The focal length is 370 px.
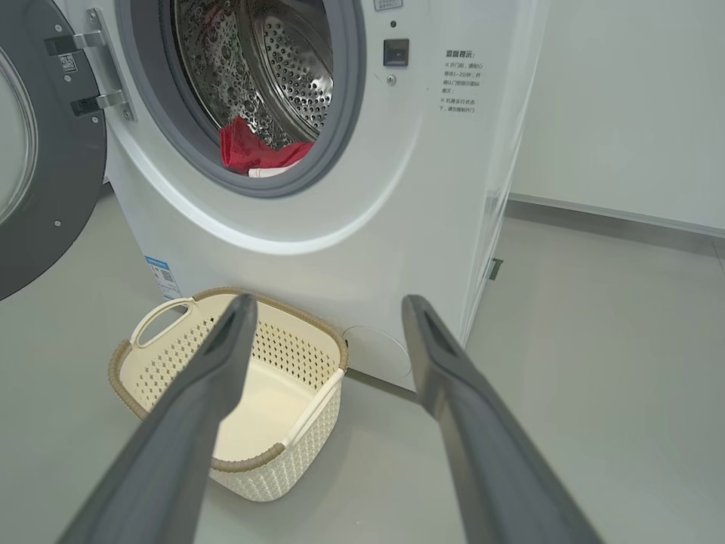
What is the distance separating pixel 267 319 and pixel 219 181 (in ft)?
0.714

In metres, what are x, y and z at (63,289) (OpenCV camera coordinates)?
(-0.739, 0.038, 0.832)

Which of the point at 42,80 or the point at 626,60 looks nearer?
the point at 42,80

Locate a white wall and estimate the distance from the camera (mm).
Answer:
(662,106), 789 mm

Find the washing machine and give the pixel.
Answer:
(421,189)

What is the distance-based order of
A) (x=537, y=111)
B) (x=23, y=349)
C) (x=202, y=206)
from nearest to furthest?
(x=202, y=206) < (x=23, y=349) < (x=537, y=111)

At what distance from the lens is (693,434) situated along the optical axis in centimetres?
56.4

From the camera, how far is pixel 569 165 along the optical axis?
0.918m

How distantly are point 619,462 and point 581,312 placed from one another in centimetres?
31.7

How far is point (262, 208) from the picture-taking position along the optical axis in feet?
1.648

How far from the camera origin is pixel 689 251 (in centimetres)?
95.9

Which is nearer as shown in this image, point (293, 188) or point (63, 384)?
point (293, 188)

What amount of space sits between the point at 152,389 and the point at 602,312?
82.2 centimetres

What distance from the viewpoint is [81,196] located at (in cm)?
47.1

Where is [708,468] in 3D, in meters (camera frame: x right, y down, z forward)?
(0.469, 0.266, 0.521)

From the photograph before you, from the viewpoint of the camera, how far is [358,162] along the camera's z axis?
41.4cm

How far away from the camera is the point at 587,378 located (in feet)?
2.118

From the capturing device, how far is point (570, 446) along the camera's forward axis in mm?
543

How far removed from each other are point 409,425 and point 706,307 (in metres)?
0.668

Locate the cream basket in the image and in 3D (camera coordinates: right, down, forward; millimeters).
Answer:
(316,445), at (-58, 221, 456)
